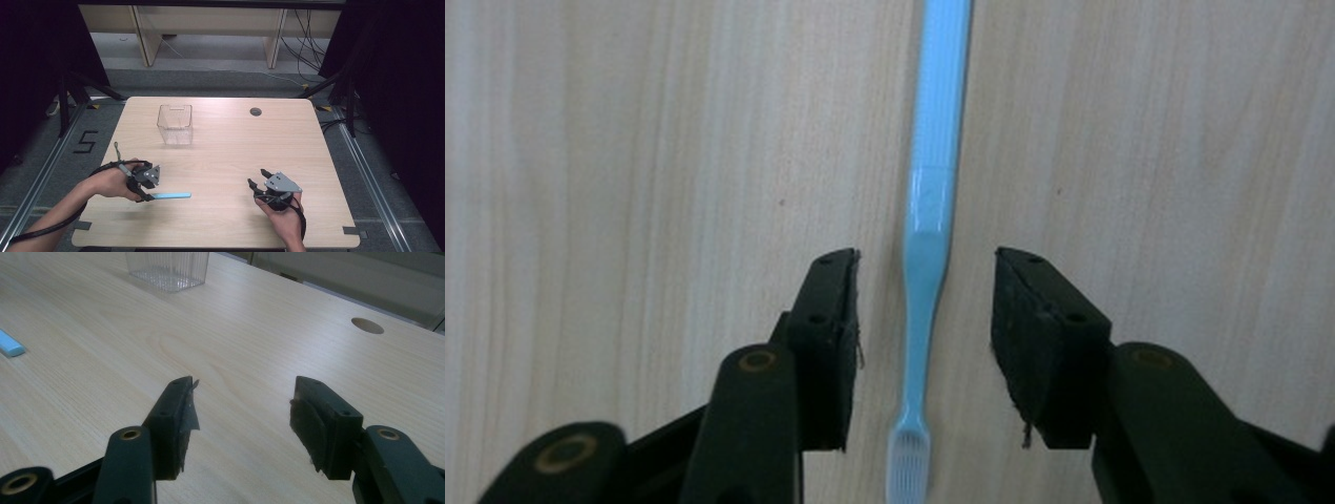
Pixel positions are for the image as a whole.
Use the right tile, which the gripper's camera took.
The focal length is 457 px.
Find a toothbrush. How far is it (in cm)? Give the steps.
Location: (932, 211)
Edge pixels: (903, 249), (948, 253)
Span in pixels = sqrt((948 - 903)^2 + (253 - 249)^2) = 45 px
Physical span ≈ 1.3 cm
Distance = focal length * physical span / span in pixels = 457 * 1.3 / 45 = 13.2 cm
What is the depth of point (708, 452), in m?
0.052
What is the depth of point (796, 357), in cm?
7.1
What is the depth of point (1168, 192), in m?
0.128
